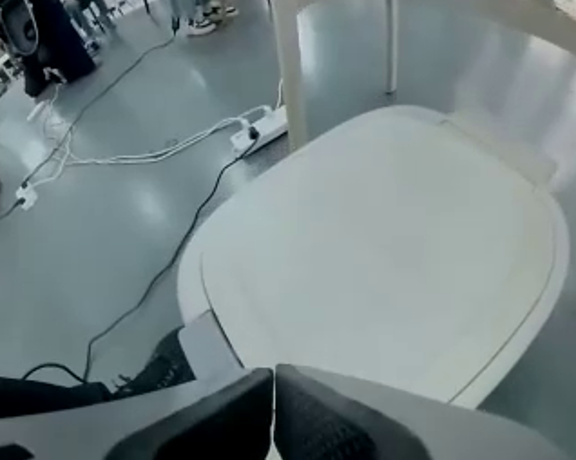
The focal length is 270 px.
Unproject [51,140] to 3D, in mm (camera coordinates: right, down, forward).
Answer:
(-1423, -548, 1293)

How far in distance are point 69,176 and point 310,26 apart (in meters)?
1.42

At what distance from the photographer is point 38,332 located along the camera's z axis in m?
0.66

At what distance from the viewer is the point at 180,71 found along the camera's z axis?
4.278 ft

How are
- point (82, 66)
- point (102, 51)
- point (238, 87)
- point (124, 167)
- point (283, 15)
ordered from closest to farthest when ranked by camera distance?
point (283, 15) < point (124, 167) < point (238, 87) < point (82, 66) < point (102, 51)

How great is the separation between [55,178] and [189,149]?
771 mm

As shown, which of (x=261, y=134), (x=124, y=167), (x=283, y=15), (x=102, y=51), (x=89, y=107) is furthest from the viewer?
(x=102, y=51)

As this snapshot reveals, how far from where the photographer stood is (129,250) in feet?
2.44

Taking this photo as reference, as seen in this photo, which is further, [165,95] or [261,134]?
[165,95]

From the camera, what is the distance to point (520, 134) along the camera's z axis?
69.6 cm

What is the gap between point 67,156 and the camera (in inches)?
44.27

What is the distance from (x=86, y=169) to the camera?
3.333 ft

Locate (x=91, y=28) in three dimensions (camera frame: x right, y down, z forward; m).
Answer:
(-2.486, -2.598, 2.547)

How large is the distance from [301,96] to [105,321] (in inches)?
29.81

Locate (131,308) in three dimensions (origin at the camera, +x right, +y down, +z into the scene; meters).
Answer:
(-0.416, 0.211, 0.652)

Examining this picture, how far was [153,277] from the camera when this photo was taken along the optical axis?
684 mm

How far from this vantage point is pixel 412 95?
0.85 meters

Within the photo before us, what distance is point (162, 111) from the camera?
1106 mm

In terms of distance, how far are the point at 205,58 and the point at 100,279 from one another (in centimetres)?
125.1

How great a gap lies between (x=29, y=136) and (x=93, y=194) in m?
1.34

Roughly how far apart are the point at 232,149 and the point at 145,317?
22.65 inches

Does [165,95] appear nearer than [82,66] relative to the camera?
Yes

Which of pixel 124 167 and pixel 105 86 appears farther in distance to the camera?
pixel 105 86
